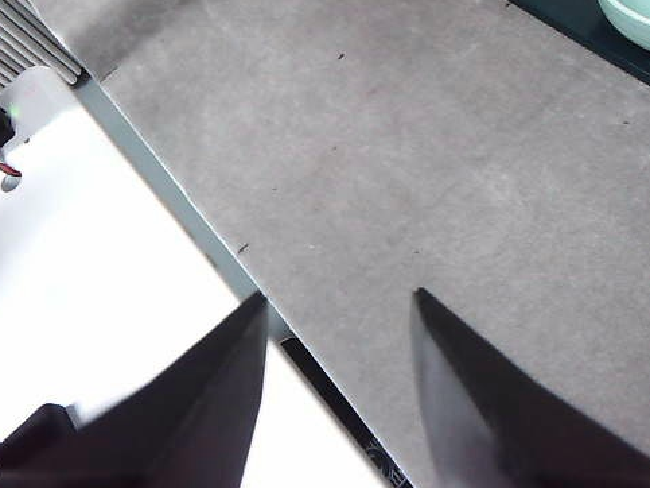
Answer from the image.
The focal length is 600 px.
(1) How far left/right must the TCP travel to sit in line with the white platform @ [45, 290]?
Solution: Left 0.207 m.
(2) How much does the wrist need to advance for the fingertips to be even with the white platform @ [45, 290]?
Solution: About 0.268 m.
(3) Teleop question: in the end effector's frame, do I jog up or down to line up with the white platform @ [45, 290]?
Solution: Down.
